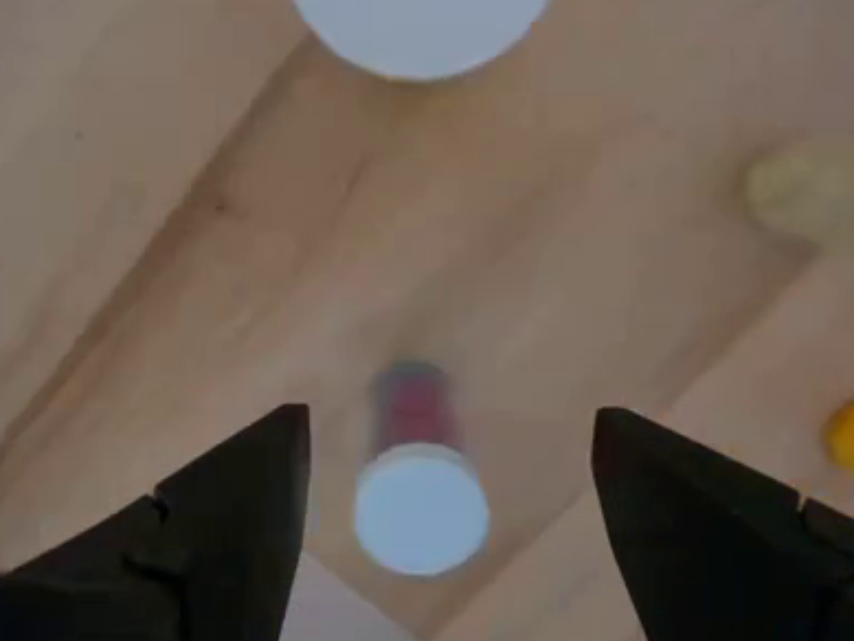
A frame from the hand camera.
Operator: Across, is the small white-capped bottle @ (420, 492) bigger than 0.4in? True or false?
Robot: true
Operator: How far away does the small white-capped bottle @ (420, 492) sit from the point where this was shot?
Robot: 13.6cm
